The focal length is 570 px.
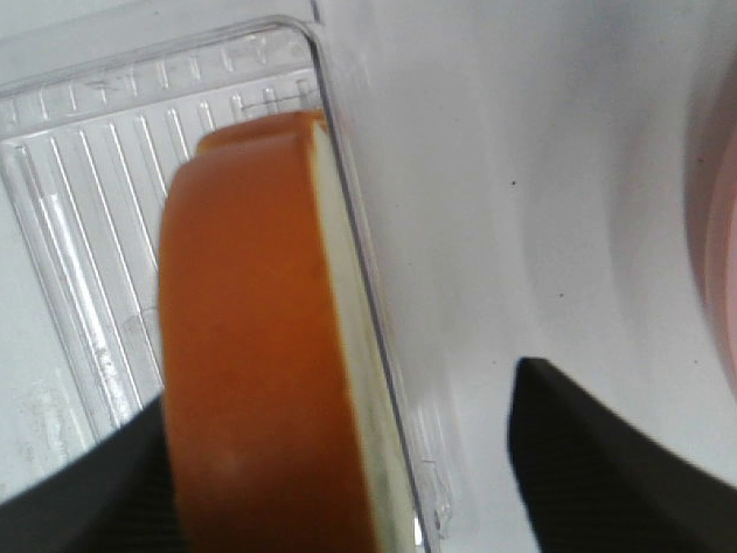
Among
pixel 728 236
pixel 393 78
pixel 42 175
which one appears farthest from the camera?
pixel 42 175

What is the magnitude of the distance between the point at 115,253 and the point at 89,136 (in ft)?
0.132

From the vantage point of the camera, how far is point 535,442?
0.388 feet

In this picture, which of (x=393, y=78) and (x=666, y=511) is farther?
(x=393, y=78)

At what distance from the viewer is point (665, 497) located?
74 mm

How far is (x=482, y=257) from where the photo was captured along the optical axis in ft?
0.620

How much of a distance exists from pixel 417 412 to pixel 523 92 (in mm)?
112

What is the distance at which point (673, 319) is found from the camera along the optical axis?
7.38 inches

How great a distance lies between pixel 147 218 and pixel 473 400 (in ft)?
0.421

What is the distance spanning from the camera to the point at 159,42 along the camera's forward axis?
180mm

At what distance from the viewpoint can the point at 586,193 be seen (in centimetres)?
18.0

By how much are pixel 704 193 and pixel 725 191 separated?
2.6cm

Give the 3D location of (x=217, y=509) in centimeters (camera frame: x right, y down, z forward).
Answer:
(-1.5, 2.2, 5.7)

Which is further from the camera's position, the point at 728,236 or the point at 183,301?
the point at 728,236

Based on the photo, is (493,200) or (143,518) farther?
(493,200)

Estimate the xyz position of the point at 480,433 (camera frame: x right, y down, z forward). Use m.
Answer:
(0.039, 0.055, 0.206)

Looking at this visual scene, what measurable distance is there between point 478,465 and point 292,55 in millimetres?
153

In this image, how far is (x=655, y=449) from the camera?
0.086 meters

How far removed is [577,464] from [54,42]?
19.3 centimetres

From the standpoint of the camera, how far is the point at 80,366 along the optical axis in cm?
21.5

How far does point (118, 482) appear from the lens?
0.272 ft

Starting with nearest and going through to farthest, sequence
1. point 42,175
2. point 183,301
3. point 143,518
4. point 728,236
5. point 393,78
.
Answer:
point 183,301 → point 143,518 → point 728,236 → point 393,78 → point 42,175

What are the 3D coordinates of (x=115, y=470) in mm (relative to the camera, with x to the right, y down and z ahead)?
(-35, 27, 82)
